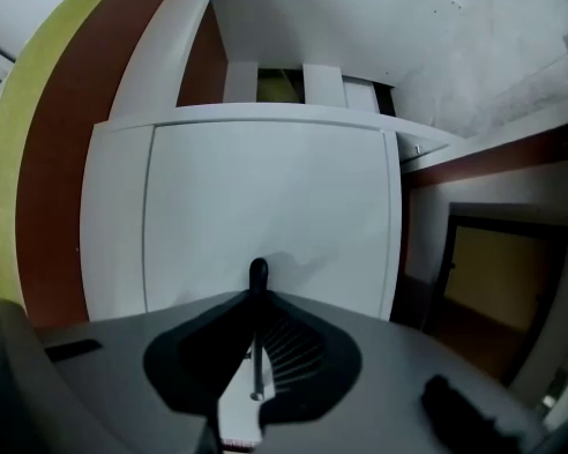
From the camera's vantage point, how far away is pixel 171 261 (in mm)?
106

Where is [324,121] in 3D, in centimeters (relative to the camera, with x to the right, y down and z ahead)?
(3.1, -7.4, 11.2)

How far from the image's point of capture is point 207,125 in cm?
10.3

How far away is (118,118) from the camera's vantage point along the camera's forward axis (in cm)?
9.4

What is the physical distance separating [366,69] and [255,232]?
0.819 metres

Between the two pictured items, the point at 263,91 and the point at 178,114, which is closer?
the point at 178,114

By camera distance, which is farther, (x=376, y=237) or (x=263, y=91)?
(x=263, y=91)

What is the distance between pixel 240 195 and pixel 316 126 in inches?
2.83

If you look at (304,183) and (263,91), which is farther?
(263,91)

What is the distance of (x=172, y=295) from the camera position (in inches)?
4.23

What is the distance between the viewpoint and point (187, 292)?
0.108 metres

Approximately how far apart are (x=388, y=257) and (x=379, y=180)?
5.5cm

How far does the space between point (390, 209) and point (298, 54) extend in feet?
2.265

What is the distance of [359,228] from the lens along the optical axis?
0.117m

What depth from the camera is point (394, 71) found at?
1.610 feet

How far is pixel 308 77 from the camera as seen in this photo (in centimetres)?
51.2

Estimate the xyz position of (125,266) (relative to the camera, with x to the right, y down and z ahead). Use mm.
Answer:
(-121, 34, 103)

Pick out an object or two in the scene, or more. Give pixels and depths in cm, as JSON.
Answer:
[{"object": "thin dark handle", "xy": [256, 276], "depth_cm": 11.4}]
